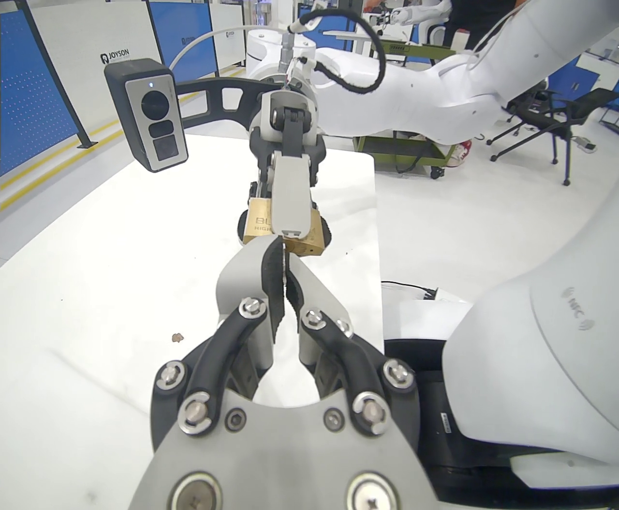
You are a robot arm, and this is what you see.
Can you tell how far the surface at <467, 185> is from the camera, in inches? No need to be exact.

68in

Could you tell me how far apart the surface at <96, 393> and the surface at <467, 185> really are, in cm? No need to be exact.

227cm

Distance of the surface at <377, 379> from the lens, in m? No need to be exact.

0.07m

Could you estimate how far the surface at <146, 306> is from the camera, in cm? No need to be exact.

30cm

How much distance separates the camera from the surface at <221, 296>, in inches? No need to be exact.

4in

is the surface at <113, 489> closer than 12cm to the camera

No

